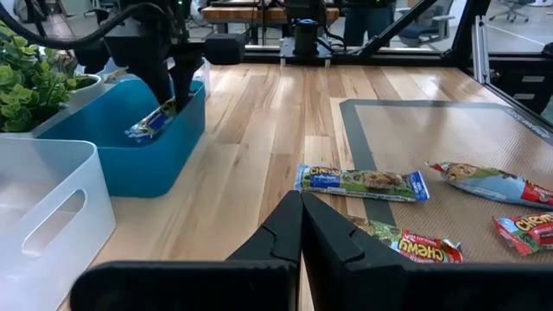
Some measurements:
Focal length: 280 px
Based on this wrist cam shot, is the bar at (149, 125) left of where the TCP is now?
yes

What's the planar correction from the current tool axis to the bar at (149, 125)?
Left 0.164 metres, down 0.020 metres.

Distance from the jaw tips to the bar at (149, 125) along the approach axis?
Approximately 0.225 metres.

